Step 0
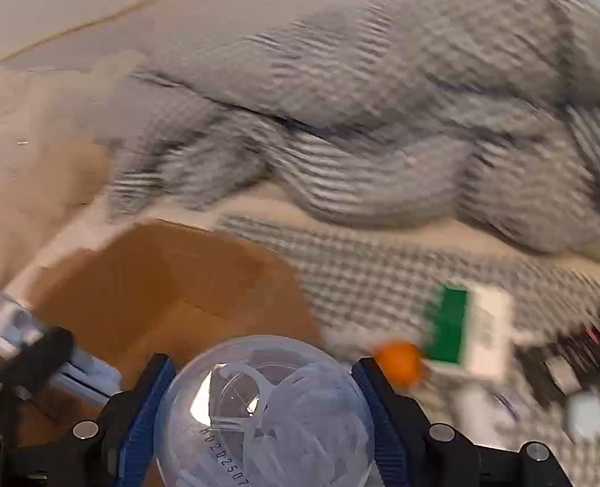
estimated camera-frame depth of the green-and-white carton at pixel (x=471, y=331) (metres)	0.287
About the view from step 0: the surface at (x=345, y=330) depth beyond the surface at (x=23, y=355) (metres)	0.298
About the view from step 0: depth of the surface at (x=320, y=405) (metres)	0.092
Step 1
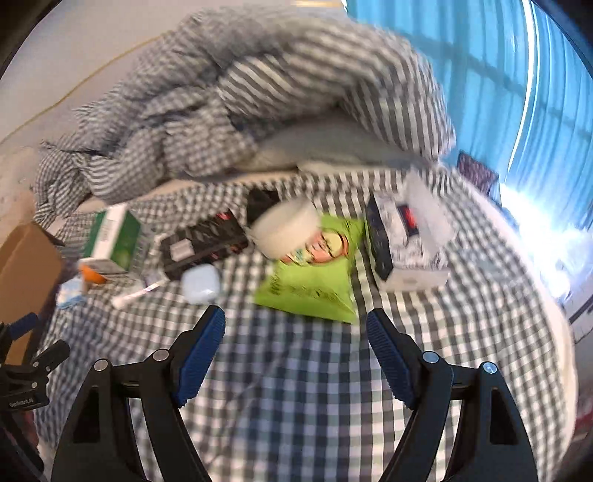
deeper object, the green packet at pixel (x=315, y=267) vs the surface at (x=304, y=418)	green packet at pixel (x=315, y=267)
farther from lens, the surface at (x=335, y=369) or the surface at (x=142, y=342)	surface at (x=142, y=342)
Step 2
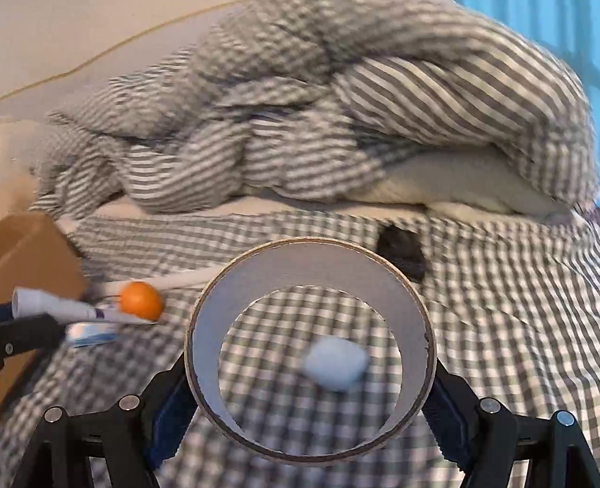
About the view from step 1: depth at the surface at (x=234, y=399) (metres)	0.166
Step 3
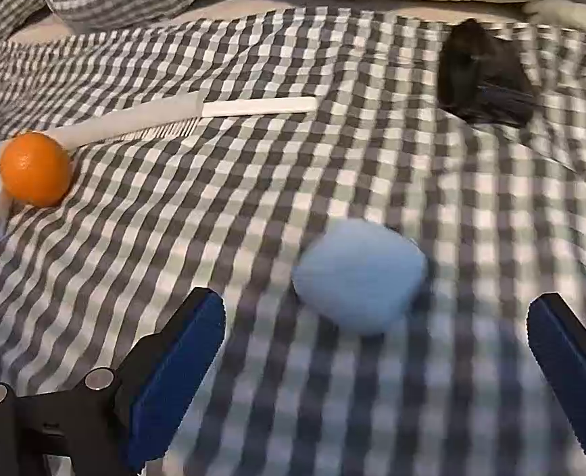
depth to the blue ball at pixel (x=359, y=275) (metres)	0.166
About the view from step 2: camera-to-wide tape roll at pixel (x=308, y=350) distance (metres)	0.253
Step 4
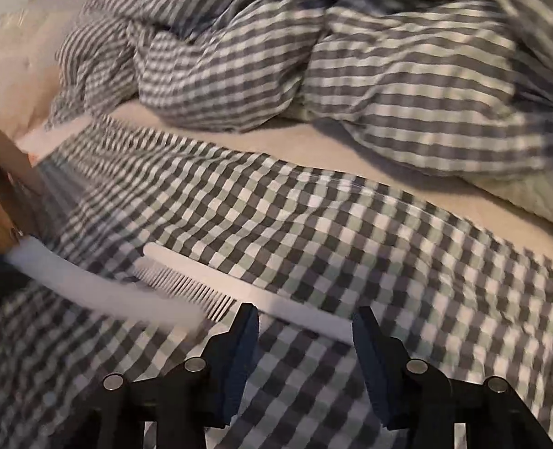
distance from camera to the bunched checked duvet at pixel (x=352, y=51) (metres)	0.200
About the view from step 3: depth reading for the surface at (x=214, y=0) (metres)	0.422
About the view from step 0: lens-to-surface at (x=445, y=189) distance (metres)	0.465
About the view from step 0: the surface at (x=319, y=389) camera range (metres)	0.095
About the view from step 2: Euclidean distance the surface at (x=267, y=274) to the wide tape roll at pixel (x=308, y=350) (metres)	0.158
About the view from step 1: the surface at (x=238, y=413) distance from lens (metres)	0.152
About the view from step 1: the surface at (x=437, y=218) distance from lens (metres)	0.179
